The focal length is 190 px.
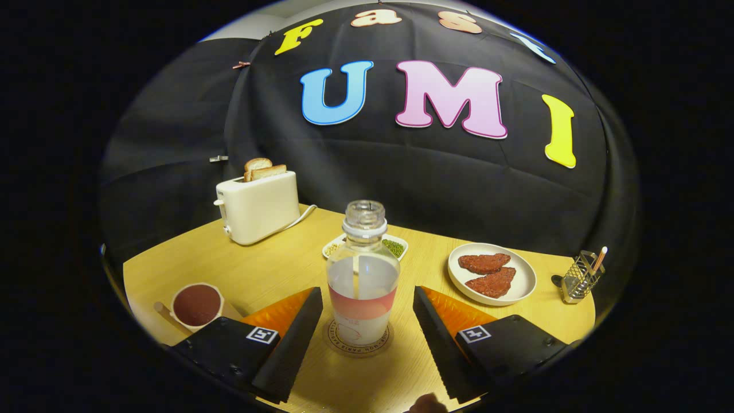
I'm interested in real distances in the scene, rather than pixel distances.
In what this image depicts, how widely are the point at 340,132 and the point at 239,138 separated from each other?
663mm

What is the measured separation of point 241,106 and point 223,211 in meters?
0.860

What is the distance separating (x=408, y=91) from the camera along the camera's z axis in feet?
1.538

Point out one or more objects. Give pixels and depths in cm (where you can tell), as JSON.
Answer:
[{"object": "white cup", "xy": [196, 306]}, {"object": "white toaster", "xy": [258, 207], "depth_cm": 38.4}, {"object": "clear plastic bottle", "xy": [362, 281]}, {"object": "round coaster", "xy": [358, 351], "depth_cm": 15.2}, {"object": "wire holder", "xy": [580, 278]}]

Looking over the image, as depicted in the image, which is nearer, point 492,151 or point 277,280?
point 277,280

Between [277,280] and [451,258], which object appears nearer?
[277,280]

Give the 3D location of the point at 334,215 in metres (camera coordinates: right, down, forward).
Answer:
(-0.123, 0.006, 0.609)

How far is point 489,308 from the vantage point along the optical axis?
0.731 feet

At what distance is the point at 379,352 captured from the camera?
15.7cm

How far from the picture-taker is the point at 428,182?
55.3 cm

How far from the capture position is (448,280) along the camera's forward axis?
0.997ft

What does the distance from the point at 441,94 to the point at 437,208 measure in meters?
0.427

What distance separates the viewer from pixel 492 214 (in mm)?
513

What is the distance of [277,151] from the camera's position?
0.708m

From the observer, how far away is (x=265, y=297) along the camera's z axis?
23.4cm

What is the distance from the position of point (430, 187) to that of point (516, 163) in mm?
309

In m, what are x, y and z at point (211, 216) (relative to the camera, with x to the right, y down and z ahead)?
(-0.891, 0.018, 0.766)

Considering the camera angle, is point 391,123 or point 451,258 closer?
point 451,258
